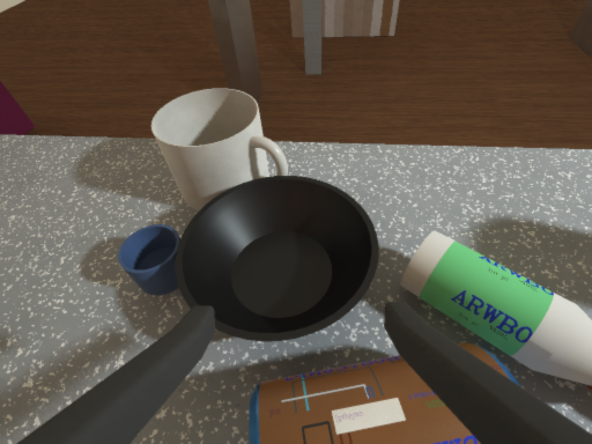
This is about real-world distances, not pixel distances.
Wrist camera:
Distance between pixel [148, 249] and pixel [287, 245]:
11.7 cm
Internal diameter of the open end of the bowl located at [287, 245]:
13.3 cm
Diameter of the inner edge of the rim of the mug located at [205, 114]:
9.1 cm
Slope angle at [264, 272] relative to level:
0°
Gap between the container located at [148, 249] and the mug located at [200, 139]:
4.6 cm
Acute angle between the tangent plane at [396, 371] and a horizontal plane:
37°
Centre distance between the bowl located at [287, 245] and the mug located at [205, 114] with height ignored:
13.3 cm
